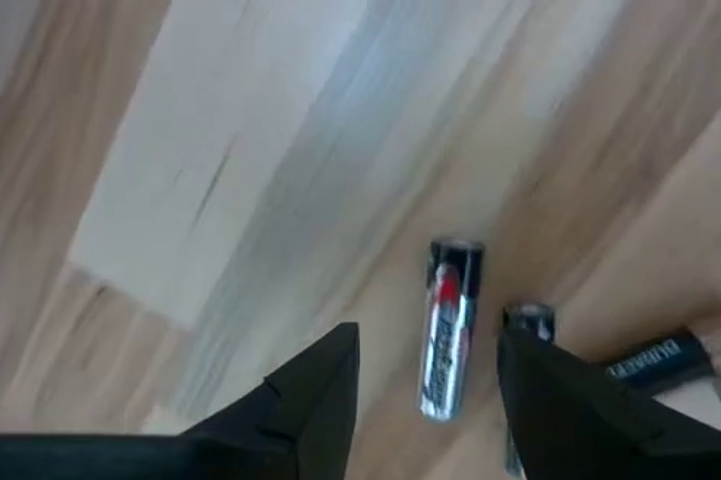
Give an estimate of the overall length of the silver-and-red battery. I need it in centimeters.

Physically, the silver-and-red battery is about 5.2 centimetres in length.

